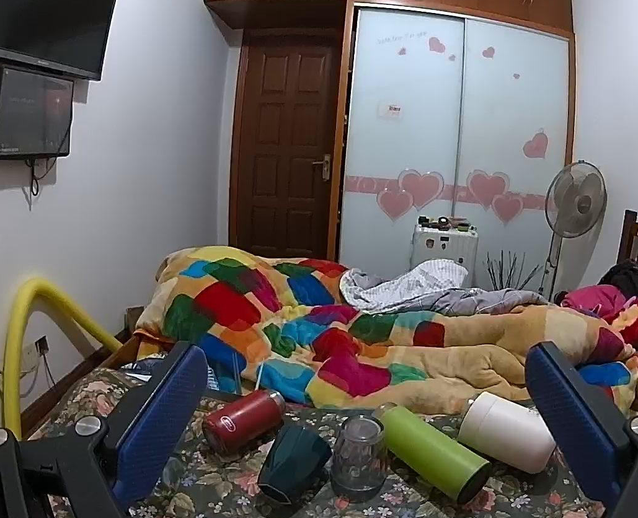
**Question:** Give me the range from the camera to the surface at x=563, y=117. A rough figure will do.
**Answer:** 7 ft

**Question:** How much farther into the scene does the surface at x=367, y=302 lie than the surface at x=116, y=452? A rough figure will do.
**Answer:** 4 ft

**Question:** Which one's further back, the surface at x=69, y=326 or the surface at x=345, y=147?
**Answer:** the surface at x=345, y=147

